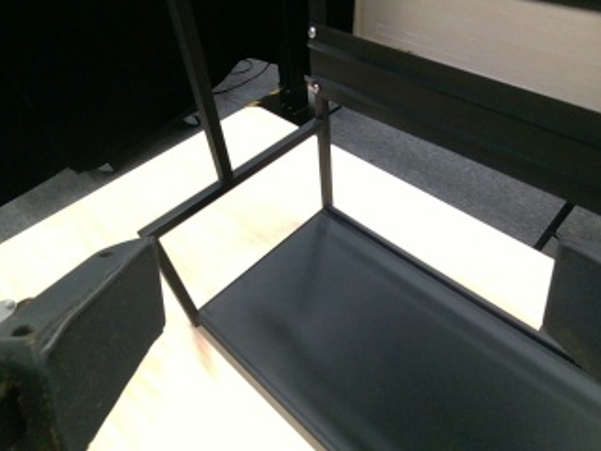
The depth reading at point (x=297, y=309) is 38.0 cm.
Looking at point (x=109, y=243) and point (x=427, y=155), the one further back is point (x=427, y=155).
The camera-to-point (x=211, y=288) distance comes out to 41.6 cm.
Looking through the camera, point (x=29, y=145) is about 115.6 cm away.
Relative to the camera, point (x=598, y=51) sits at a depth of 120.2 cm.
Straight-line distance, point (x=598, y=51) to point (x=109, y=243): 145.2 cm.
